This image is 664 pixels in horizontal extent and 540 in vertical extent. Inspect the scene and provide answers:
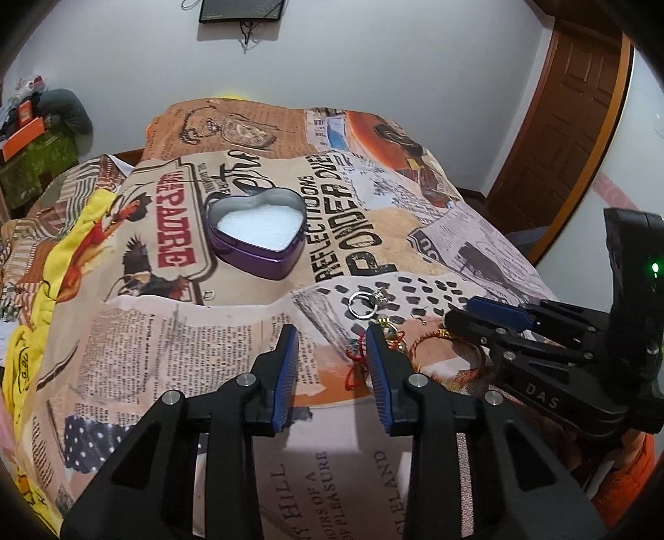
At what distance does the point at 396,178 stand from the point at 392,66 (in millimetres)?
1194

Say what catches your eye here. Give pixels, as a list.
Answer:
- silver ring (360,306)

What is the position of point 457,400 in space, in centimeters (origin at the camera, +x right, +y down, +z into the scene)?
(4.2, 4.5, 7.0)

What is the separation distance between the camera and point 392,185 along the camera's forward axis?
40.7cm

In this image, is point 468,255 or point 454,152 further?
point 454,152

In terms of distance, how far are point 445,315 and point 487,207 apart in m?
2.229

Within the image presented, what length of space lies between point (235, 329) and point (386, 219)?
0.190 meters

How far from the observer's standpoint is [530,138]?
1338mm

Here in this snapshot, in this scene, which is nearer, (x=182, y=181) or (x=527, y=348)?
(x=527, y=348)

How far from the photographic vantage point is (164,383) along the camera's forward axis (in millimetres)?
127

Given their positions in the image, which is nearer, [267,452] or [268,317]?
[267,452]

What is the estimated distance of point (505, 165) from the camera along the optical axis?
1648 millimetres

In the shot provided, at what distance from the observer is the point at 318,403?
0.123m

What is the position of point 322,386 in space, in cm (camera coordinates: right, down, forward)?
(-0.6, 6.7, 13.3)

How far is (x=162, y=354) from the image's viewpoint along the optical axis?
14.0cm

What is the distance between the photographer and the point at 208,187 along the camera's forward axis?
282 millimetres

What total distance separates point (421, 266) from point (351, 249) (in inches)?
2.75

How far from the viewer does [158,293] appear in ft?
0.571
